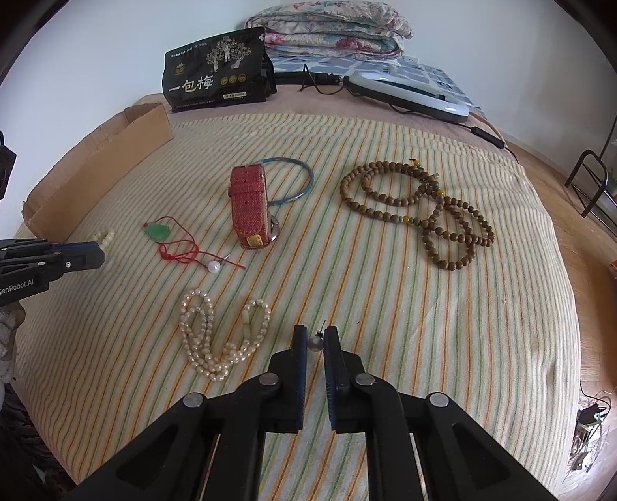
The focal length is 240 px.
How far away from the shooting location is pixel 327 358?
3.69 inches

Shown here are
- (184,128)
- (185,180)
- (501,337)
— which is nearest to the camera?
(501,337)

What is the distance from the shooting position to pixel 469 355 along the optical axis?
117mm

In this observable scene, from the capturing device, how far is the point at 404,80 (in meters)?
0.46

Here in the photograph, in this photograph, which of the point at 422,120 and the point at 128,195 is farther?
the point at 422,120

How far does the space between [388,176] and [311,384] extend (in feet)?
0.63

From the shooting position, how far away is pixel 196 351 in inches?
4.93

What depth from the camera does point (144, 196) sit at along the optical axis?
0.22 metres

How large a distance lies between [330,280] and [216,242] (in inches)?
3.58

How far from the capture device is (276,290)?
15.2cm

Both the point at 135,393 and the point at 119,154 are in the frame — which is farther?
the point at 119,154

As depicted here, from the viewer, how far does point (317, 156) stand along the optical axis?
0.778 feet

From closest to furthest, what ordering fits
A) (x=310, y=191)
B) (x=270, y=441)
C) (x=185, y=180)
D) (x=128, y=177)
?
1. (x=270, y=441)
2. (x=310, y=191)
3. (x=185, y=180)
4. (x=128, y=177)

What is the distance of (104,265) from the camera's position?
16.7 centimetres

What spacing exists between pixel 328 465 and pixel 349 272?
0.12 metres

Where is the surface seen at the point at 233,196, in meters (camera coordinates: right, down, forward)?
(-0.044, -0.032, 0.135)

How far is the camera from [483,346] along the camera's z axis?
119mm

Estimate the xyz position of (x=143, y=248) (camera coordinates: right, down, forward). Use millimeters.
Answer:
(-143, -4, 176)

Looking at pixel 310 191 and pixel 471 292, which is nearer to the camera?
pixel 471 292

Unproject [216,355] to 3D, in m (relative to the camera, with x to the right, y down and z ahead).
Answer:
(-0.054, 0.061, 0.127)

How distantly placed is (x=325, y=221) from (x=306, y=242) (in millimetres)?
24

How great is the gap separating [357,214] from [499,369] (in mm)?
157

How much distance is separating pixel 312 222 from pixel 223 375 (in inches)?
4.86
